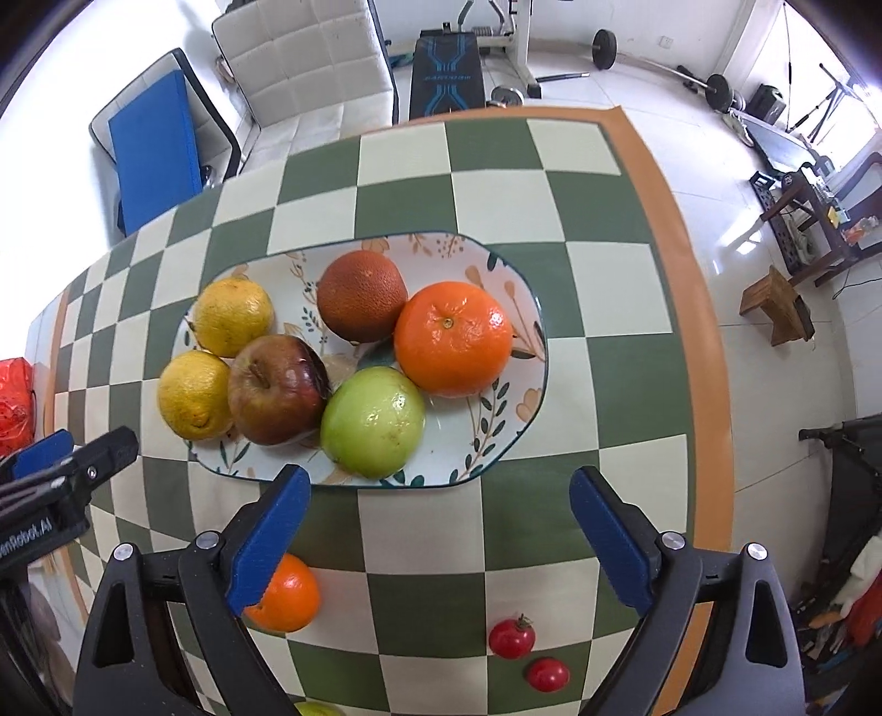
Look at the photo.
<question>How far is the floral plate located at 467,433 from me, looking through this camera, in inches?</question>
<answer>7.6 in</answer>
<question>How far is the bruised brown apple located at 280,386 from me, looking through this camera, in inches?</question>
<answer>6.3 in</answer>
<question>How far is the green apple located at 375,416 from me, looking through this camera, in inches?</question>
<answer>6.1 in</answer>
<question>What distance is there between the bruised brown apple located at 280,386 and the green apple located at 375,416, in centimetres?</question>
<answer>5.3 cm</answer>
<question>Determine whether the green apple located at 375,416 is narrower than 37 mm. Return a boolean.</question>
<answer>False</answer>
